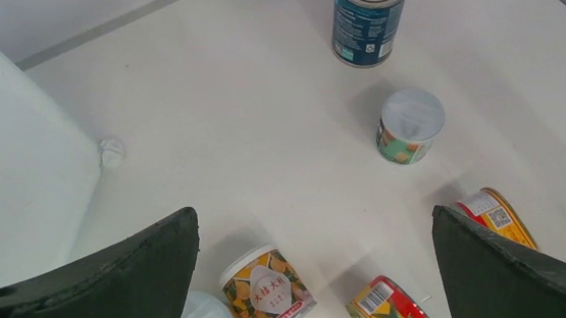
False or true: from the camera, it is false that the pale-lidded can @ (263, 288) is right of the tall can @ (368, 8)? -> true
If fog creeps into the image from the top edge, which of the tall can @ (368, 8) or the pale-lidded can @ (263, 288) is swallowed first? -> the tall can
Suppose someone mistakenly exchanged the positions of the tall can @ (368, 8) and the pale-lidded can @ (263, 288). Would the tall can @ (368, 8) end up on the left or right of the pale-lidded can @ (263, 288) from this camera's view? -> left
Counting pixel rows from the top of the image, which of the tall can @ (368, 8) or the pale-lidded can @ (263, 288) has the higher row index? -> the pale-lidded can
